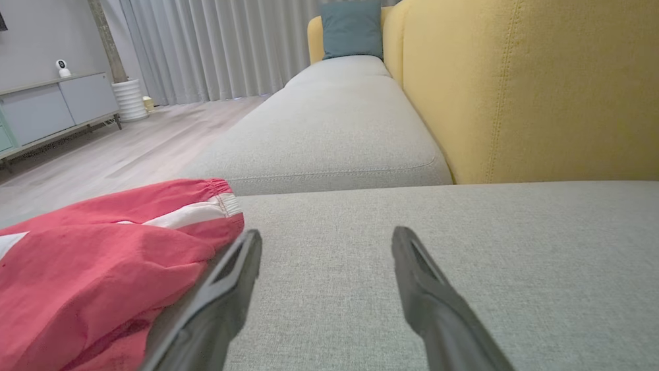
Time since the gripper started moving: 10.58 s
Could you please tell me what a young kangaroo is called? A joey.
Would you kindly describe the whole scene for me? A two-finger gripper is held over a sofa with light grey seats and a yellow back, with a crumpled red and white item on the left. Behind it are a pale floor, a low cabinet by the wall and long grey curtains.
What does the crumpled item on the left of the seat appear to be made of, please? It appears to be made of a soft, thin fabric.
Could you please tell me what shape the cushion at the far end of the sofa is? The cushion at the far end is roughly square.
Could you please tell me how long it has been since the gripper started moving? It has been 10.58 s since the gripper started moving.
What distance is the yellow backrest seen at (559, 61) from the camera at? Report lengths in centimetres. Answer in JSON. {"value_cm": 43.1}
